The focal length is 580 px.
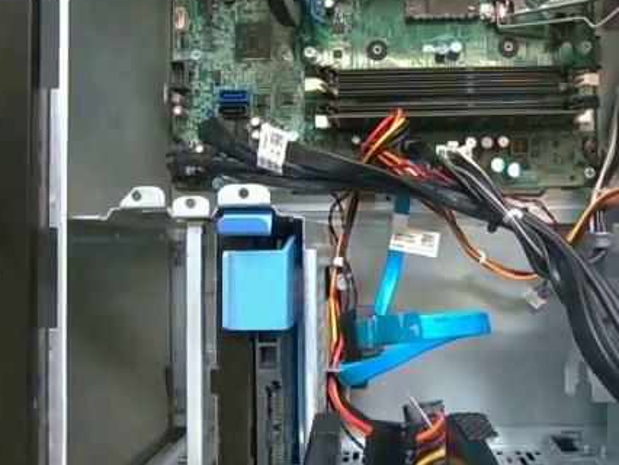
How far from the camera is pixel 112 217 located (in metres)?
0.207

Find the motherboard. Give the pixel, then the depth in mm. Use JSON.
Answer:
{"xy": [436, 37], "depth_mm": 325}

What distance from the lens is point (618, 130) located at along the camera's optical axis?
12.14 inches

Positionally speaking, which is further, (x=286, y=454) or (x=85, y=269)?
(x=85, y=269)

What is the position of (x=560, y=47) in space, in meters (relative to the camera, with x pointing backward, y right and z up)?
(-0.315, 0.143, 0.106)

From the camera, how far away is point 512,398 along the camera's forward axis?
0.335m

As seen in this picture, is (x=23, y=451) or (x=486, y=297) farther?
(x=486, y=297)

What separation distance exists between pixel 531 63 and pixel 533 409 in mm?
202

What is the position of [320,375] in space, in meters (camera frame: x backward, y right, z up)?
(-0.211, 0.004, -0.052)

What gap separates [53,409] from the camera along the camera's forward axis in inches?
7.49

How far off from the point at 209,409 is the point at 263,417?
0.061 feet

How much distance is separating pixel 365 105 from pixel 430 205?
0.075m

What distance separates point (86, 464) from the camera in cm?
24.0

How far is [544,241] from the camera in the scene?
0.834ft

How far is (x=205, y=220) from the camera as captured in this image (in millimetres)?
198

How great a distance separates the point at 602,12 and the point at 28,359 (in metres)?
0.312

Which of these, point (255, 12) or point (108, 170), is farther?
point (255, 12)

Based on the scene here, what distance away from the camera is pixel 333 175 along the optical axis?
0.261 metres
